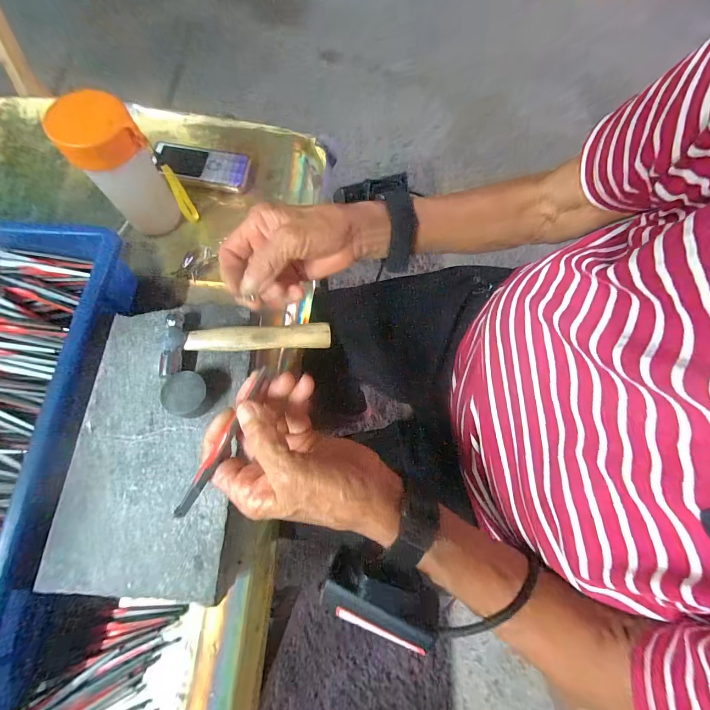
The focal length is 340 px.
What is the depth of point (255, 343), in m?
0.30
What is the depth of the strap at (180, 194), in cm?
39.4
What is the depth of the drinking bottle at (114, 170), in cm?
36.0
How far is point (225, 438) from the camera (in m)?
0.21
